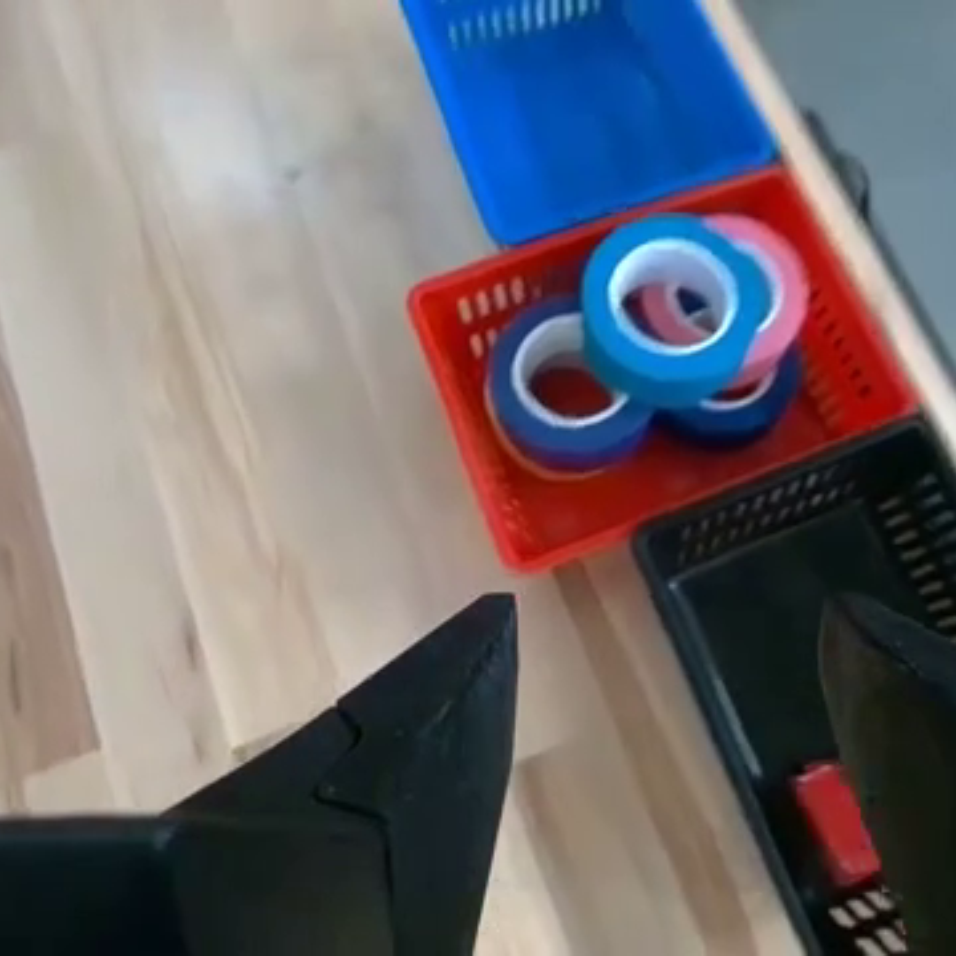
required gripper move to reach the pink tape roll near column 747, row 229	right: 44 mm; up: 30 mm; forward: 237 mm
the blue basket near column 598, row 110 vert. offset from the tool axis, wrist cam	up: 77 mm
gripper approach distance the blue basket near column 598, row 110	338 mm
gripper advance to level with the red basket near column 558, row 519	217 mm
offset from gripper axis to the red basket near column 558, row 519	left: 27 mm; down: 79 mm
